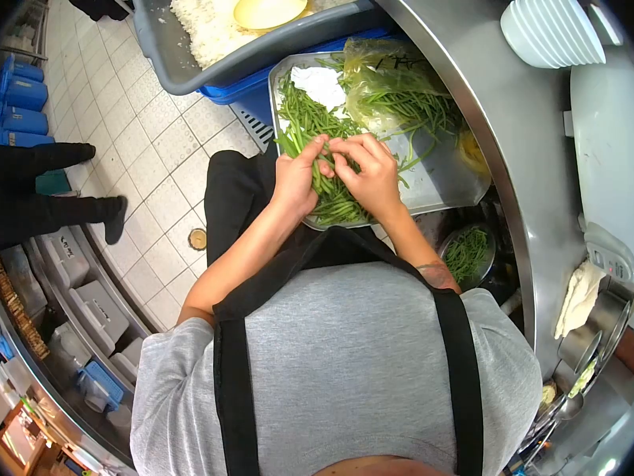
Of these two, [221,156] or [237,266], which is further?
[221,156]

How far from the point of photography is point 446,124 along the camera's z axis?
1.420ft

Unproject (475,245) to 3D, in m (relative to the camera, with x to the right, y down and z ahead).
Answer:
(0.690, 0.025, 0.899)

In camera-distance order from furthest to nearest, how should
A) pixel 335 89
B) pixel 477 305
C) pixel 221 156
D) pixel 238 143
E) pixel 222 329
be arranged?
pixel 238 143 → pixel 221 156 → pixel 335 89 → pixel 477 305 → pixel 222 329

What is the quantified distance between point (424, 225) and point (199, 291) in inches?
42.50

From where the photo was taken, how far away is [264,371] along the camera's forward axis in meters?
0.169

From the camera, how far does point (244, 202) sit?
0.485 m

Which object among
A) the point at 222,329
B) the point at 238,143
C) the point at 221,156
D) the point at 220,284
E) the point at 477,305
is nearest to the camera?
the point at 222,329

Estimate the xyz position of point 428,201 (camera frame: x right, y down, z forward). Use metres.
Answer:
(0.232, -0.078, 0.469)

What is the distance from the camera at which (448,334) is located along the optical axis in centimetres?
17.4

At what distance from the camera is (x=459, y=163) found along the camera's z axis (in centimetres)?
46.0

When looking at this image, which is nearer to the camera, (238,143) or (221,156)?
(221,156)

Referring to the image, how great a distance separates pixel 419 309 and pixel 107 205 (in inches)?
55.51

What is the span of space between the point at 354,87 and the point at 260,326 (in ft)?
1.316

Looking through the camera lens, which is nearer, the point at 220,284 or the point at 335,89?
the point at 220,284

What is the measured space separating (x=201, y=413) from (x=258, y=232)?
226mm

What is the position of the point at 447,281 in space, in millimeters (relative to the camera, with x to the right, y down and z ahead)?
(214, 70, 355)

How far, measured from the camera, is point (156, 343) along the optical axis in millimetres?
228

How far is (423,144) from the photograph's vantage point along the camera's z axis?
451 millimetres

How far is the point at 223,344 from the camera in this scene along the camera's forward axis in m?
0.175

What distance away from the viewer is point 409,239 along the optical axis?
0.351 metres

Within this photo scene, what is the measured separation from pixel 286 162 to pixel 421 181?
29.7 cm

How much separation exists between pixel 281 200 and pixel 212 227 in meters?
0.283
